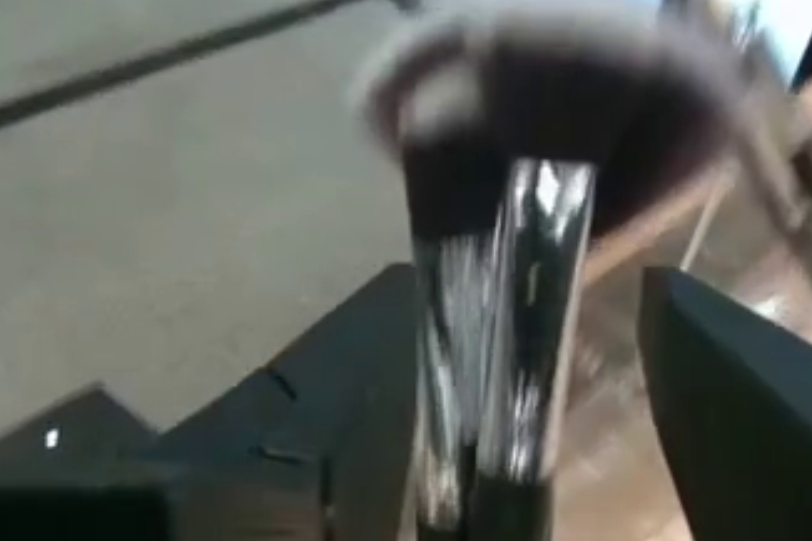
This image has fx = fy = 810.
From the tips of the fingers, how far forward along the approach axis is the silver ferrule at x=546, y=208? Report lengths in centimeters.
1.7 cm
